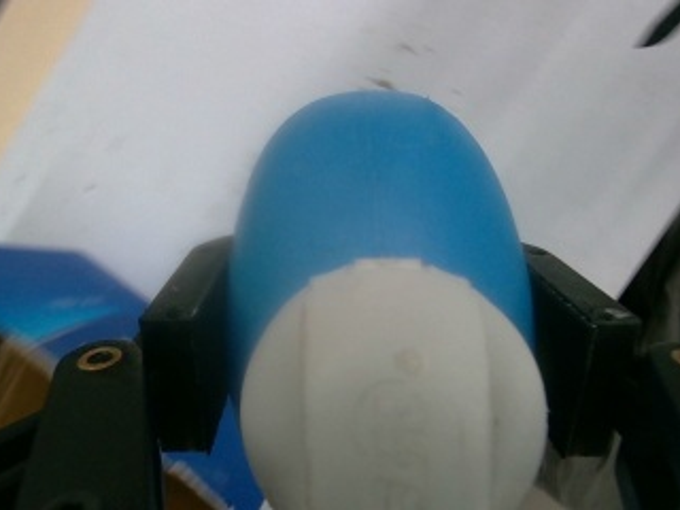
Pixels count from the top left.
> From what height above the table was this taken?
37.0 centimetres
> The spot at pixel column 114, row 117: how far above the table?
0.0 centimetres
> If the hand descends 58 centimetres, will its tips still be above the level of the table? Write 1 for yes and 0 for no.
0
